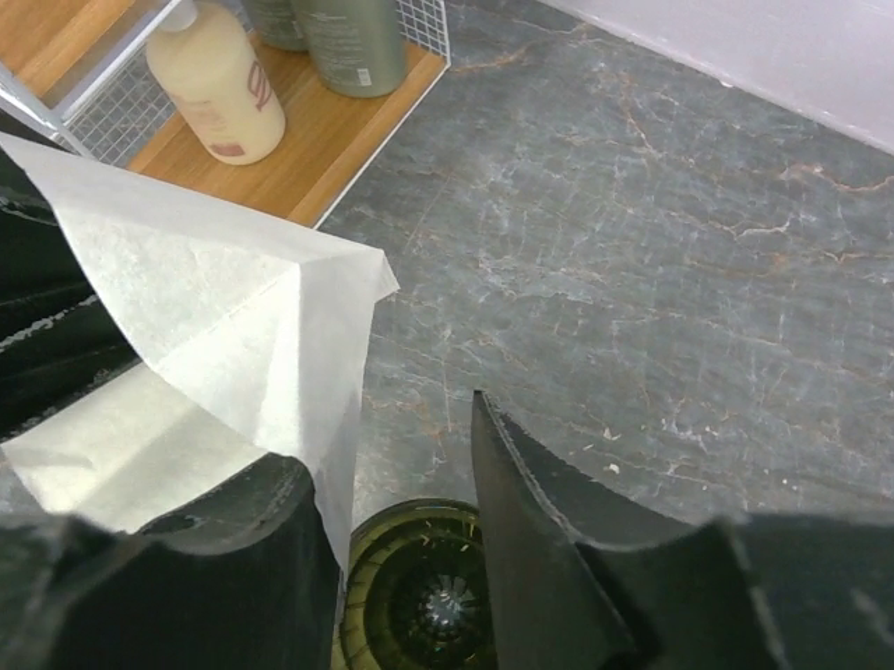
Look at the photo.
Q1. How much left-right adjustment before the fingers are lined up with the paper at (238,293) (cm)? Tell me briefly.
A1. For the paper at (238,293): 4 centimetres left.

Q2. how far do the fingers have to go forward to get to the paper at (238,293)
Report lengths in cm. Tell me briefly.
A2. Around 1 centimetre to go.

